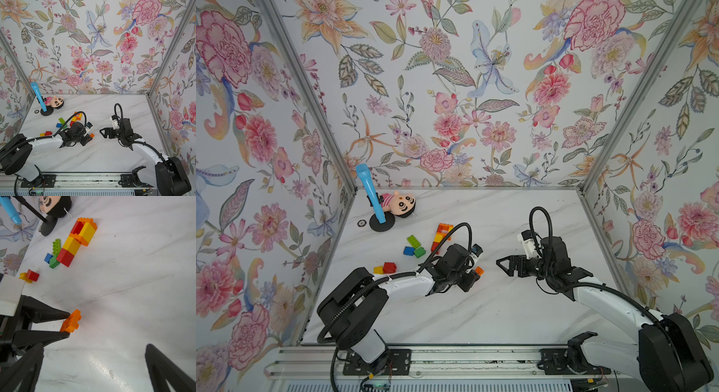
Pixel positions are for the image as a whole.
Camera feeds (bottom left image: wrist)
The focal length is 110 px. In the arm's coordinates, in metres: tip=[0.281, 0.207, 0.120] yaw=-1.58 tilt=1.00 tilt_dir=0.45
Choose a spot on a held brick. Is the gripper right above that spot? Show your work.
Held brick: at (71, 321)
Where the gripper would land: (132, 346)
Gap right in the image ≈ -0.071 m
Gap up in the image ≈ 0.033 m
Image right, in the arm's axes = (cos(yaw), sin(yaw)) = (cos(-1.58), sin(-1.58)) = (-0.009, -1.000)
Image up, in the arm's axes = (-sin(yaw), cos(yaw)) = (1.000, -0.009)
Move = gap right * image right + gap up * image up = -0.071 * (-0.009, -1.000) + 0.033 * (1.000, -0.009) = (0.034, 0.071) m
New position = tip + move = (0.281, 0.207) + (0.034, 0.071) = (0.315, 0.278) m
Length of the move = sqrt(0.034^2 + 0.071^2) = 0.079 m
Lined up (within 0.02 m)? 0.079 >= 0.02, so no
